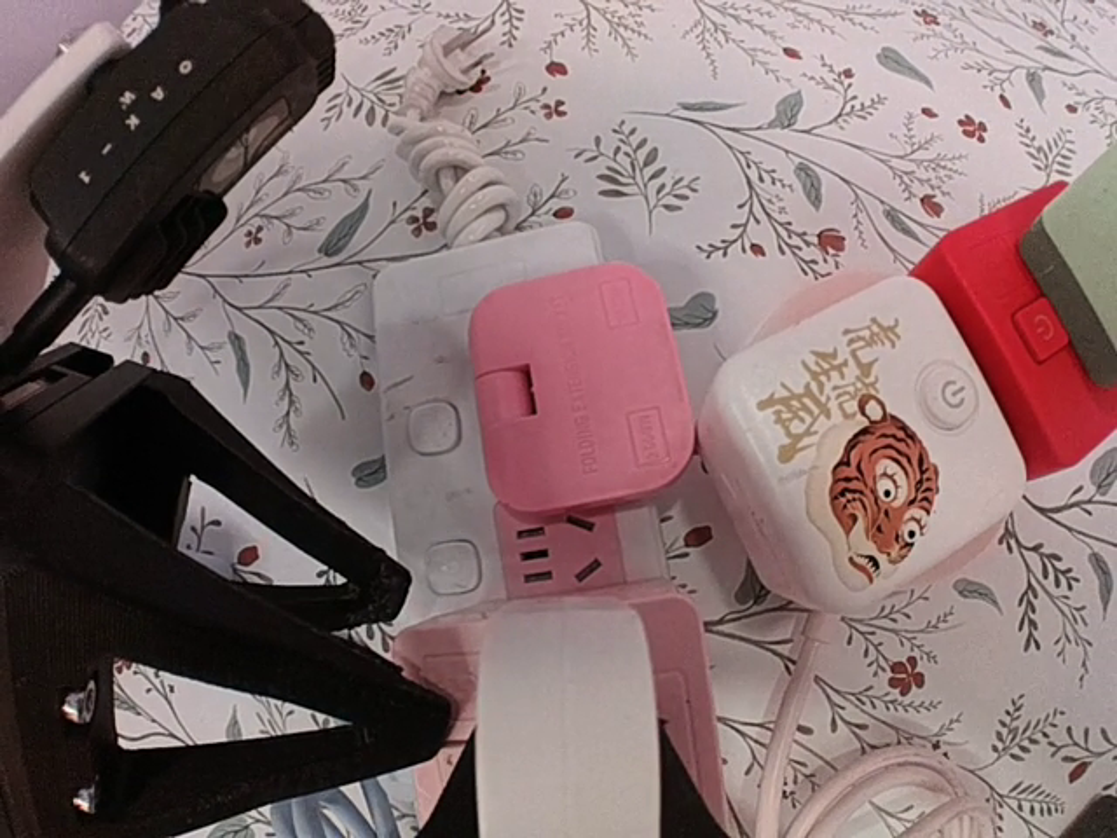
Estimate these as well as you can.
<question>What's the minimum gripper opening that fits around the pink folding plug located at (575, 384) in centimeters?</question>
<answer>Around 5.5 centimetres, I'd say.</answer>
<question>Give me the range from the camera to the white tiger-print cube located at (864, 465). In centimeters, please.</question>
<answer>10.2 centimetres or so.</answer>
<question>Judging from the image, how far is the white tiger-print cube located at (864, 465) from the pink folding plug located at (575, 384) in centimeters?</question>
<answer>Straight line: 7.7 centimetres.</answer>
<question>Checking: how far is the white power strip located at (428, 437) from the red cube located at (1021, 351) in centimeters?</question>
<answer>15.7 centimetres or so.</answer>
